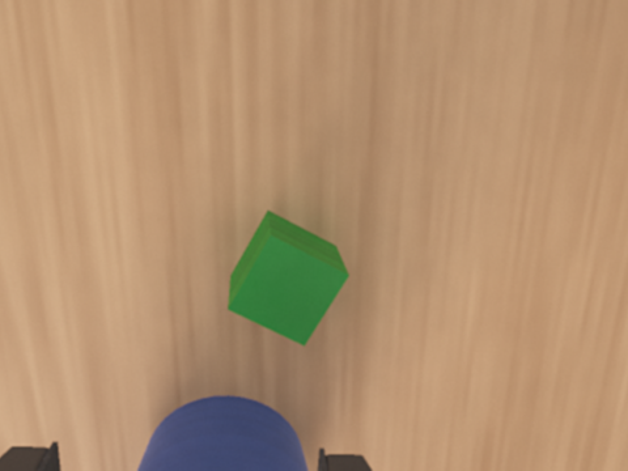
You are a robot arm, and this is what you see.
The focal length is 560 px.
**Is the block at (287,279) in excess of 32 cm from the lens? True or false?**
false

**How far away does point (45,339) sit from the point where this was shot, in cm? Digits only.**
16.1

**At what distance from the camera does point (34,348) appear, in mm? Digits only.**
161

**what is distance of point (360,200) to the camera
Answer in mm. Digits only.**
158

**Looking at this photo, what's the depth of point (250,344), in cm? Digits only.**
16.8

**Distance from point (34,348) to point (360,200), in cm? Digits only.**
10.5

